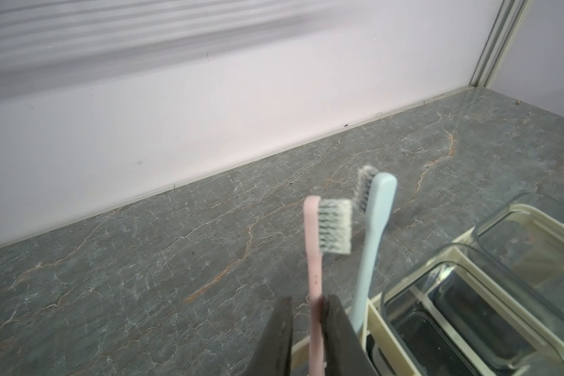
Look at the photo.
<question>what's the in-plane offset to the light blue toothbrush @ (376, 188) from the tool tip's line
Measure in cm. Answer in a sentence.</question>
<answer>Move the gripper 3.0 centimetres right and 4.8 centimetres up.</answer>
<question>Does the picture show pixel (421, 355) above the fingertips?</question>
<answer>No.</answer>
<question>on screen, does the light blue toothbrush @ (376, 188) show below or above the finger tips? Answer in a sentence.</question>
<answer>In the shot, the light blue toothbrush @ (376, 188) is above the finger tips.</answer>
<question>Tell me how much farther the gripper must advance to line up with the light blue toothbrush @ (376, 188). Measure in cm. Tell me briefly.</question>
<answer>Roughly 1.6 centimetres ahead of the tips.</answer>
